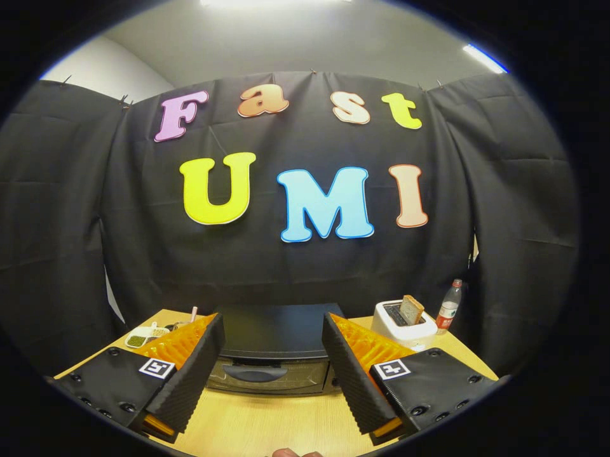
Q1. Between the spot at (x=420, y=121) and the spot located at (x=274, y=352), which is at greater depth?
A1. The spot at (x=420, y=121).

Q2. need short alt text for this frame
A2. Gripper facing tabletop appliances and colorful letters

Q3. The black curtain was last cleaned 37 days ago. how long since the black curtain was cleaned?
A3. It was last cleaned 37 days ago.

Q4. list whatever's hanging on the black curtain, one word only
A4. Letters

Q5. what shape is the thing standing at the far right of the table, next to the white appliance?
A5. It's a tall, roughly cylindrical bottle that narrows at the neck.

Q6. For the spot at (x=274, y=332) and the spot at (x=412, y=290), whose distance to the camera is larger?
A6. The spot at (x=412, y=290).

